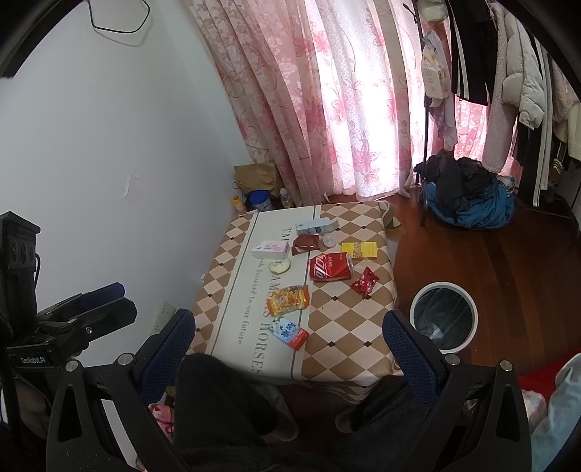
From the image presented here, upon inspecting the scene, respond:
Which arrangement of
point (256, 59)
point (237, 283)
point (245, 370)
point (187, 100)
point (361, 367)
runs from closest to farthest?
point (361, 367), point (245, 370), point (237, 283), point (256, 59), point (187, 100)

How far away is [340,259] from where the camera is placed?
538 millimetres

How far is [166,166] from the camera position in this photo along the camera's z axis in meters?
0.907

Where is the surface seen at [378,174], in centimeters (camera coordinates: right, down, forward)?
(52.2, -41.6, 118.3)

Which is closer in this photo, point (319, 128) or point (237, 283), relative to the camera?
point (237, 283)

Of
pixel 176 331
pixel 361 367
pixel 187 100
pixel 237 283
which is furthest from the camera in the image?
pixel 187 100

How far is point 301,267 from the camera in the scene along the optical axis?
2.049 ft

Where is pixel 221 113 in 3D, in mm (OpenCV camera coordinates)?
(-407, -810, 1152)

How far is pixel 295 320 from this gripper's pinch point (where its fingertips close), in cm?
42.1

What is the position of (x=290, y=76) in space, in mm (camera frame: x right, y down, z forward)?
(10, -810, 848)

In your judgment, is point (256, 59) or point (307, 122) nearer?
point (256, 59)

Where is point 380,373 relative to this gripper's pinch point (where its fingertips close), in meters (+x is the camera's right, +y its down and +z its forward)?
(0.187, 0.225, 0.253)

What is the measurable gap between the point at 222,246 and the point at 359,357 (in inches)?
23.03

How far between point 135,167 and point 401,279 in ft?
4.209

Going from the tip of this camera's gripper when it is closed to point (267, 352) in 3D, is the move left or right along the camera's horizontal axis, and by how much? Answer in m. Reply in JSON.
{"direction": "left", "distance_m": 0.052}

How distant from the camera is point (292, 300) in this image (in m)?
0.546

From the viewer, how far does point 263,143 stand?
4.261 feet

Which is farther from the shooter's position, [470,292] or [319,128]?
[319,128]

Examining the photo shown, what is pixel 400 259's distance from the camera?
1.015 m

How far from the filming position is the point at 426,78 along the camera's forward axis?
2.033 feet

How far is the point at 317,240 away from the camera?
660 millimetres

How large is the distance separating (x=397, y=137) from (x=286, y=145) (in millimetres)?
603

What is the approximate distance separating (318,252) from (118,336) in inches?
32.06

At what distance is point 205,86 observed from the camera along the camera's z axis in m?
1.011

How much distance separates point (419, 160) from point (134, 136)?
149.2 centimetres

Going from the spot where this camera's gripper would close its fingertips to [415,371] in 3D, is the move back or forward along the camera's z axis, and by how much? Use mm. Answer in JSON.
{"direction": "back", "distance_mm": 57}

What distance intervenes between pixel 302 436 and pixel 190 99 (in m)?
1.721
